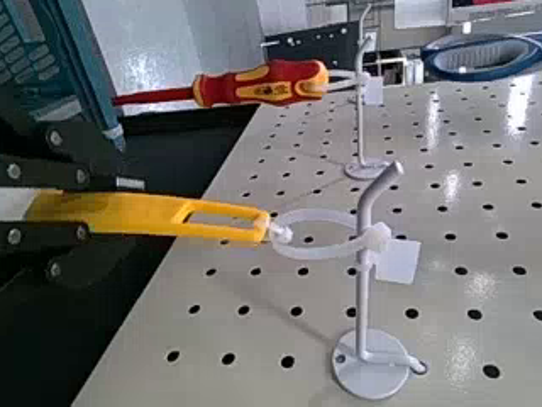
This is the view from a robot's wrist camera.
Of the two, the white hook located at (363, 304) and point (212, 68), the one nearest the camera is the white hook located at (363, 304).
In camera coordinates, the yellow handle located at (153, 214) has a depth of 12.0 centimetres.
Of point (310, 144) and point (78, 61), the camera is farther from point (310, 144).
